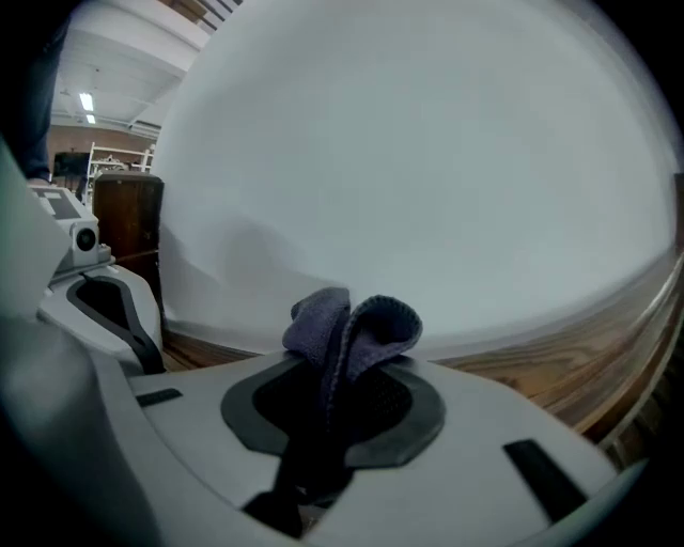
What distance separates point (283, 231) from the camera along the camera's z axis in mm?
183

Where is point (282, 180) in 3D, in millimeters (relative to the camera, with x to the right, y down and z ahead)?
(-72, -111, 176)

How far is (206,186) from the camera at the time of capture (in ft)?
0.607

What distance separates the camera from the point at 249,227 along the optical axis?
0.614ft

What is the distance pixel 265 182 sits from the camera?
178 mm

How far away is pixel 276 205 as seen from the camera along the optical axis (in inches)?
7.09

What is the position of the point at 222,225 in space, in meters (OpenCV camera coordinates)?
(-0.166, -0.062, 0.191)

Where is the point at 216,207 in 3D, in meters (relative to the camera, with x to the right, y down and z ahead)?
(-0.180, -0.090, 0.189)

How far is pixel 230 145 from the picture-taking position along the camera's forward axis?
17.7 cm

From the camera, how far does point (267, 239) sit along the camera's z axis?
18.6 cm

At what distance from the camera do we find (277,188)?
0.583 ft

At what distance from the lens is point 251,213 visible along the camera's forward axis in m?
0.185
